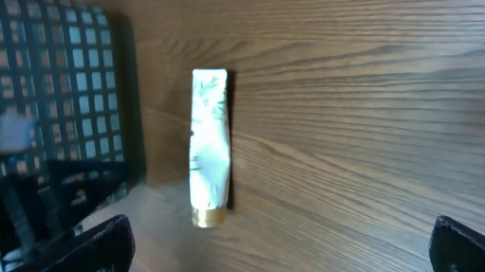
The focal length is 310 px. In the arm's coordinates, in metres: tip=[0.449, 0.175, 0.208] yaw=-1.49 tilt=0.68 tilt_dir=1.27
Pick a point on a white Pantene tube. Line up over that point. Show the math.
White Pantene tube: pixel (210, 135)
Going straight down, the gripper lands at: (430, 123)
Error right in the picture ~ -0.253 m
Error up in the picture ~ -0.044 m
Picture right, in the arm's axes = (cos(yaw), sin(yaw)) = (cos(-1.49), sin(-1.49)) = (0.081, -0.997)
Picture up, in the arm's axes = (-sin(yaw), cos(yaw)) = (0.997, 0.081)
Move = error right * picture right + error up * picture up = -0.253 * (0.081, -0.997) + (-0.044) * (0.997, 0.081) = (-0.064, 0.249) m
Goal = tip + move = (0.449, 0.175) + (-0.064, 0.249) = (0.385, 0.424) m
Length of the move = sqrt((-0.064)**2 + 0.249**2) = 0.257 m
Lined up to begin with (within 0.02 m)? 0.257 >= 0.02, so no
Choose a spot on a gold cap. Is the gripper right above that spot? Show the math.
Gold cap: pixel (208, 217)
Going straight down, the gripper lands at: (430, 123)
Error right in the picture ~ -0.254 m
Error up in the picture ~ -0.157 m
Picture right, in the arm's axes = (cos(yaw), sin(yaw)) = (cos(-1.49), sin(-1.49)) = (0.081, -0.997)
Picture up, in the arm's axes = (-sin(yaw), cos(yaw)) = (0.997, 0.081)
Move = error right * picture right + error up * picture up = -0.254 * (0.081, -0.997) + (-0.157) * (0.997, 0.081) = (-0.177, 0.241) m
Goal = tip + move = (0.449, 0.175) + (-0.177, 0.241) = (0.272, 0.416) m
Length of the move = sqrt((-0.177)**2 + 0.241**2) = 0.299 m
Lined up (within 0.02 m)? 0.299 >= 0.02, so no
